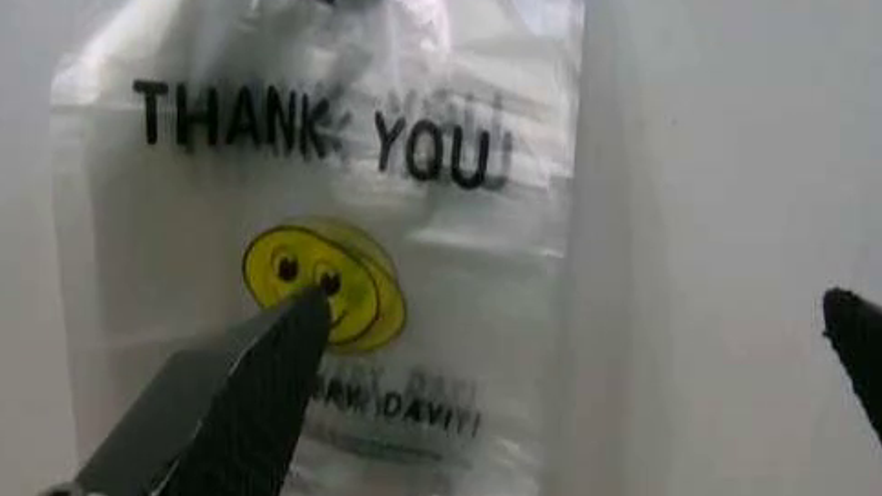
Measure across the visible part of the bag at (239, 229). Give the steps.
Actual size: about 30.3 cm
Edge pixels: (56, 213), (563, 258)
Size in pixels = sqrt((563 - 56)^2 + (258 - 213)^2) = 509 px
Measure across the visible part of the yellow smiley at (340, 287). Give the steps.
Actual size: about 11.1 cm
Edge pixels: (262, 236), (402, 327)
Size in pixels = sqrt((402 - 262)^2 + (327 - 236)^2) = 167 px
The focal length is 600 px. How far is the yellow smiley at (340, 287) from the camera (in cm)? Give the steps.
Distance = focal length * actual size / size in pixels = 600 * 11.1 / 167 = 39.9 cm
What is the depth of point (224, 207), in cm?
40.7
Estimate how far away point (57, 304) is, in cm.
46.1
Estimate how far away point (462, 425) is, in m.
0.405
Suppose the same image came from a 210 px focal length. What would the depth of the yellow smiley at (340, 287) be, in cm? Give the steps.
Distance = focal length * actual size / size in pixels = 210 * 11.1 / 167 = 14.0 cm
